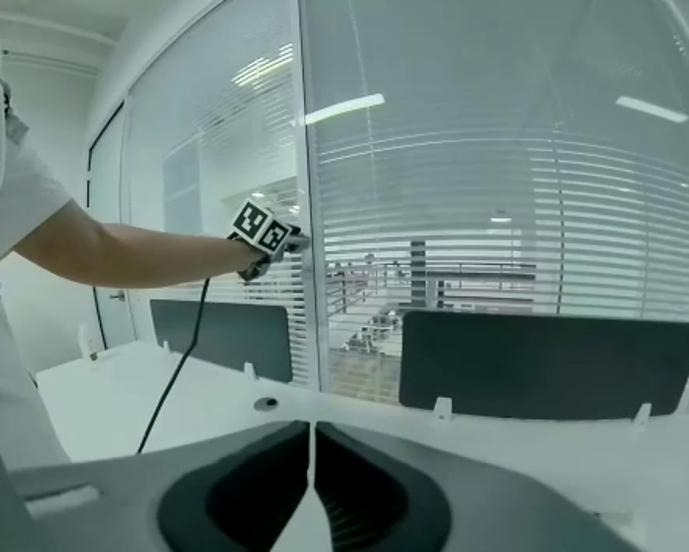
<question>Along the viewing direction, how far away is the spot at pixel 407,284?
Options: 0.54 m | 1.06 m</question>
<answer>0.54 m</answer>
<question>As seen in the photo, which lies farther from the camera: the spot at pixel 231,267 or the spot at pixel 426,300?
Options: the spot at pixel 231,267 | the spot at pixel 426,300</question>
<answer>the spot at pixel 426,300</answer>
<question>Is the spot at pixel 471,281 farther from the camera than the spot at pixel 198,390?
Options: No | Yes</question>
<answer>No</answer>
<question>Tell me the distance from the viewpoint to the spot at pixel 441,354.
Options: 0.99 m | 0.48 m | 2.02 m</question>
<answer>0.48 m</answer>
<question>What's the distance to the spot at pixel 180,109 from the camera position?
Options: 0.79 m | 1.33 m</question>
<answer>0.79 m</answer>
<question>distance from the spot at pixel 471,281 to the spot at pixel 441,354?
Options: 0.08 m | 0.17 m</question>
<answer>0.17 m</answer>
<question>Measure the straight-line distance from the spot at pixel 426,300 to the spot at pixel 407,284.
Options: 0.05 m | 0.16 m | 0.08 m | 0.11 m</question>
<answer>0.05 m</answer>
